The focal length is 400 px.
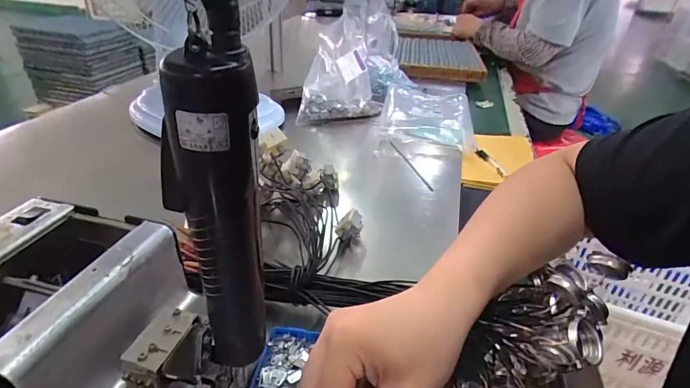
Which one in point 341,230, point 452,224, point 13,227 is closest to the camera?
point 13,227

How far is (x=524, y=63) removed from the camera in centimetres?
131.8

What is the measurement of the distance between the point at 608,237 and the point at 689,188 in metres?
0.069

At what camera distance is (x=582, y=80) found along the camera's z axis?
139.9cm

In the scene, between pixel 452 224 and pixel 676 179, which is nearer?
pixel 676 179

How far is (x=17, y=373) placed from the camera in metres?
0.187

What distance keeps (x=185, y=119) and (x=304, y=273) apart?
9.75 inches

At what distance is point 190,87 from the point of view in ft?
0.503

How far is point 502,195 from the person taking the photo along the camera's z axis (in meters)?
0.370

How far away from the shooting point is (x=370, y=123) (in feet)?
2.757

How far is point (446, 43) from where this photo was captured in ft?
4.988

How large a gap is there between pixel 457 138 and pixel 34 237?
70.2cm

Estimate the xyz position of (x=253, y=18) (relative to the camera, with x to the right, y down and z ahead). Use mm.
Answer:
(-272, -523, 1192)

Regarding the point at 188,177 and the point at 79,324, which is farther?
the point at 79,324

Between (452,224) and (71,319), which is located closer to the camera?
(71,319)

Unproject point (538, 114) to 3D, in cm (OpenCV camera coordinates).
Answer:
(68.2, -28.2, 140.7)

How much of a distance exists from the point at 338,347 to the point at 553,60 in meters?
1.421

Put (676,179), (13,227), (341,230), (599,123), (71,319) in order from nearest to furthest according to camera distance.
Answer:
(71,319) → (13,227) → (676,179) → (341,230) → (599,123)

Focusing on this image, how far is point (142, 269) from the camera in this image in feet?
0.844

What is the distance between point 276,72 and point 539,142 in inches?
40.51

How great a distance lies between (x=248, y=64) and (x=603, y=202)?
334 millimetres

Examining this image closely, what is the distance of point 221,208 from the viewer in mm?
198

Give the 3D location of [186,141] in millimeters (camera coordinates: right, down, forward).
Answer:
(-65, -21, 165)
